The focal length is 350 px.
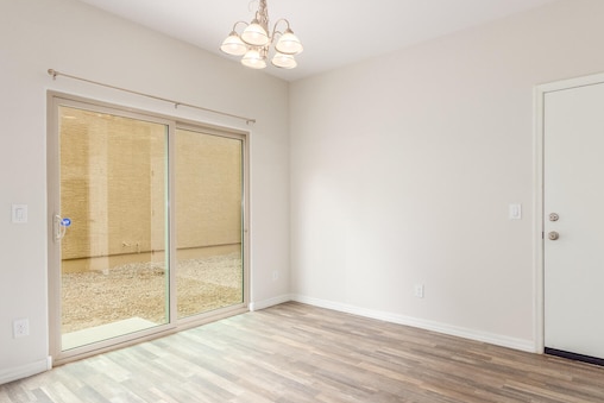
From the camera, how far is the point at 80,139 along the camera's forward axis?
3141 mm

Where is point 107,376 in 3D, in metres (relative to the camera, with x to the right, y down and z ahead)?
(-1.44, 1.31, 2.71)

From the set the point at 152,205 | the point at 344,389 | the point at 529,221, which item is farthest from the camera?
the point at 152,205

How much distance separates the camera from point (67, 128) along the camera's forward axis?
3062 millimetres

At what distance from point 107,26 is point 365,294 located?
12.0 feet

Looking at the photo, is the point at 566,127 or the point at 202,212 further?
the point at 202,212

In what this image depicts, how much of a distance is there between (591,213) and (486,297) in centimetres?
110

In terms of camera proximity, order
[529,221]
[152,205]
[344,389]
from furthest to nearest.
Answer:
[152,205], [529,221], [344,389]

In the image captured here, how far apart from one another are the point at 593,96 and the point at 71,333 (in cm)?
469

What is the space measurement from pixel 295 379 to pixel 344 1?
3.01 m

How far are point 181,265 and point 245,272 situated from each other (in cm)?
83

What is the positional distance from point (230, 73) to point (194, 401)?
10.9 ft

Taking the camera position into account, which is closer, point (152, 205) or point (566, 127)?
point (566, 127)

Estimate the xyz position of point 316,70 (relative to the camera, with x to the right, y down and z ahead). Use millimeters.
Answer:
(196, -1626, 4445)

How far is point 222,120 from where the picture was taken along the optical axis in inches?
161

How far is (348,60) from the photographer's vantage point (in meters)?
4.10

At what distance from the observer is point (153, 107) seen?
3.51 metres

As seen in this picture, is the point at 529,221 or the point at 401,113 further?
the point at 401,113

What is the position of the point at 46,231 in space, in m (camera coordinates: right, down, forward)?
(-1.98, 0.23, 2.88)

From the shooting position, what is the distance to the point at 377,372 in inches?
104

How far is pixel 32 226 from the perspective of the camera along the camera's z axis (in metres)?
2.81

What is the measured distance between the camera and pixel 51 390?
252cm

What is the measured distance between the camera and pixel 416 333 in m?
3.44
